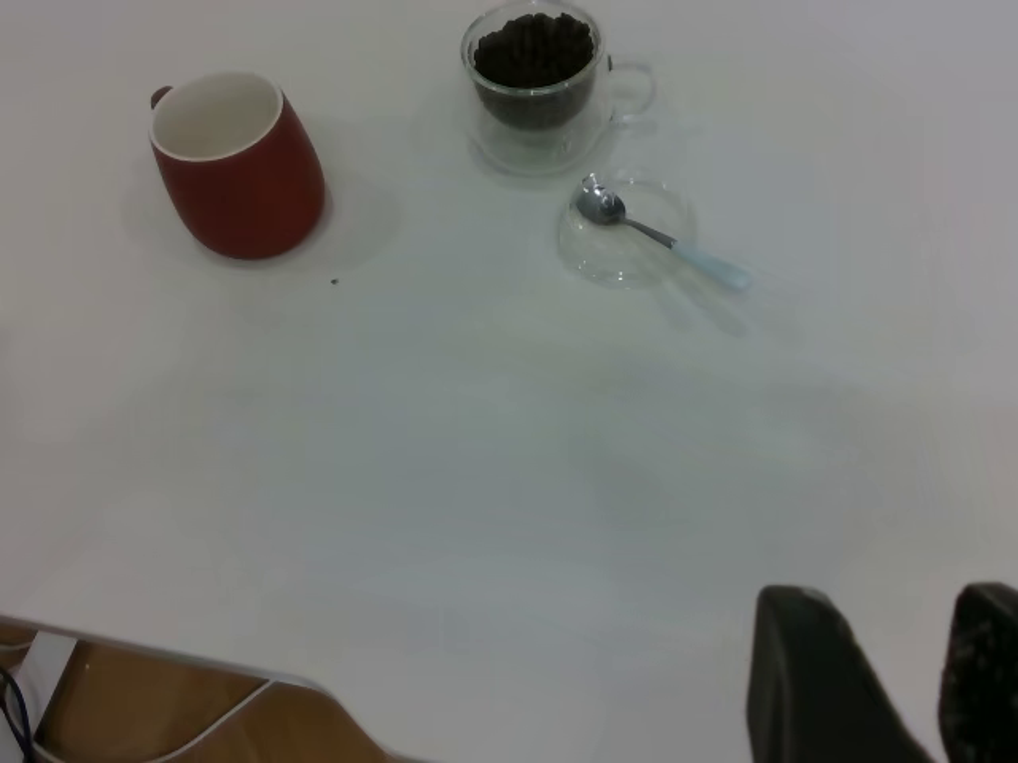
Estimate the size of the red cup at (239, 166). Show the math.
Physical size ≈ 11.1 cm
Edge pixels: (203, 77), (275, 255)
Size in pixels = √((275 − 203)² + (255 − 77)²) = 192 px
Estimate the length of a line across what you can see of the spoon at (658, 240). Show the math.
Physical size ≈ 11.8 cm
Edge pixels: (579, 189), (737, 290)
Size in pixels = √((737 − 579)² + (290 − 189)²) = 188 px
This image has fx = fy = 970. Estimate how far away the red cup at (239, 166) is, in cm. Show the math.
Depth = focal length × physical size / size in pixels = 970 × 11.1 / 192 = 56.1 cm
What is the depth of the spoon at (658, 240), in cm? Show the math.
Depth = focal length × physical size / size in pixels = 970 × 11.8 / 188 = 60.9 cm
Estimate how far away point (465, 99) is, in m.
0.666
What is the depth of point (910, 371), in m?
0.524
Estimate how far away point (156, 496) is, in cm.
52.5
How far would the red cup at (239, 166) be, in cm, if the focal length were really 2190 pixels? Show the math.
Depth = focal length × physical size / size in pixels = 2190 × 11.1 / 192 = 126.6 cm
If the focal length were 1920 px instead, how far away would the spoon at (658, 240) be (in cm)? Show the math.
Depth = focal length × physical size / size in pixels = 1920 × 11.8 / 188 = 120.5 cm
